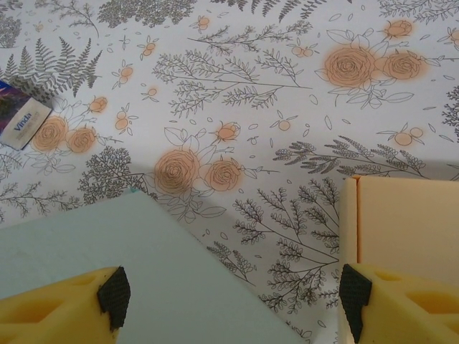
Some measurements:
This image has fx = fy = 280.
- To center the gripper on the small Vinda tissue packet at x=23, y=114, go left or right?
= left
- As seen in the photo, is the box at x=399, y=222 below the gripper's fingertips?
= no
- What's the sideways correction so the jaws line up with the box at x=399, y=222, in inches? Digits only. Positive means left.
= -3.6
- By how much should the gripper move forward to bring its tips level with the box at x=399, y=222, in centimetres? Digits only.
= 5.7
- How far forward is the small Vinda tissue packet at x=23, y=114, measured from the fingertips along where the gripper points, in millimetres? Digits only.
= 194
